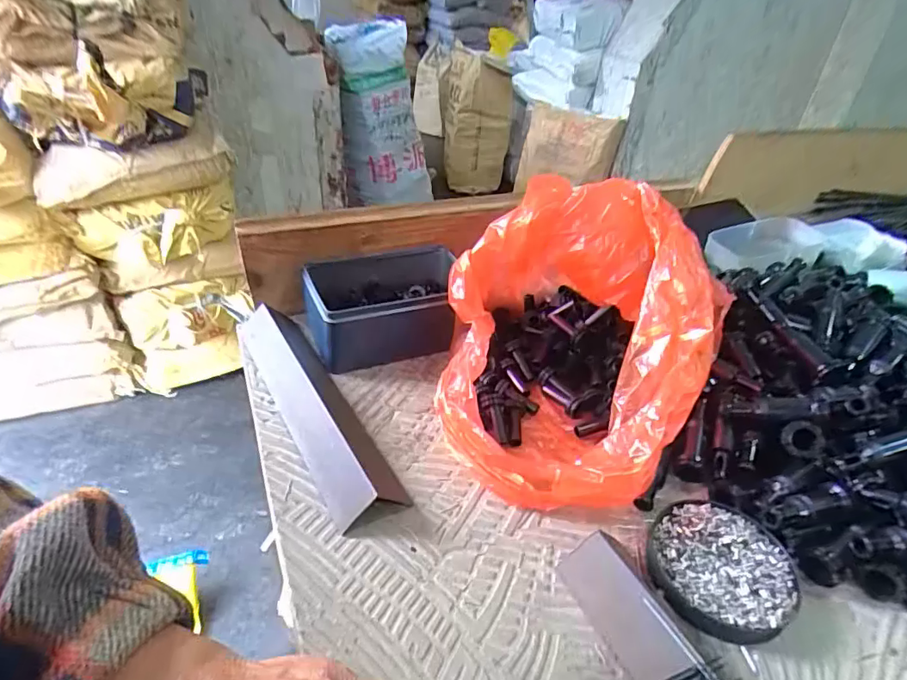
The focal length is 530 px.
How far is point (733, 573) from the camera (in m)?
0.32
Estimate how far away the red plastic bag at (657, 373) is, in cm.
39.4
